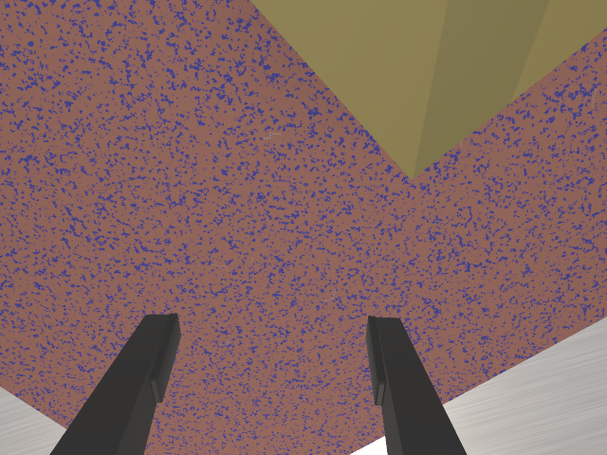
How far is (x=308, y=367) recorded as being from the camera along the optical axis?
215mm

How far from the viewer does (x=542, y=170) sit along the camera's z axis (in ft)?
0.566

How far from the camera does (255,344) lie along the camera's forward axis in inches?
8.22

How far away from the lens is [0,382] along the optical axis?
8.59 inches

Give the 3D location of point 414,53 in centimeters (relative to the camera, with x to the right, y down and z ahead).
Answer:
(2.1, -3.4, 9.9)

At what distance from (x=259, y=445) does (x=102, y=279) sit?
109 mm

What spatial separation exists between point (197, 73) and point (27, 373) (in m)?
0.150

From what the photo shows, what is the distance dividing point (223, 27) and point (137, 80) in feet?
0.103

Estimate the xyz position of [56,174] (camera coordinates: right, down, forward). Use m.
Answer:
(-0.083, -0.018, 0.172)

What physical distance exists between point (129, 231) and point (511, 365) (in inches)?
6.41

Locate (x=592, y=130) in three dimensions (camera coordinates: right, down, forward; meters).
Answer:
(0.093, -0.031, 0.166)

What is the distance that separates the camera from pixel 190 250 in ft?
0.613

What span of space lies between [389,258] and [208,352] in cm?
8.4

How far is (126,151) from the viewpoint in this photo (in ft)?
0.552

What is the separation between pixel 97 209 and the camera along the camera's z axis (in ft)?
0.586

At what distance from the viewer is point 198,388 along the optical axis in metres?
0.220

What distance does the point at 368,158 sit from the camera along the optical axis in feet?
0.558
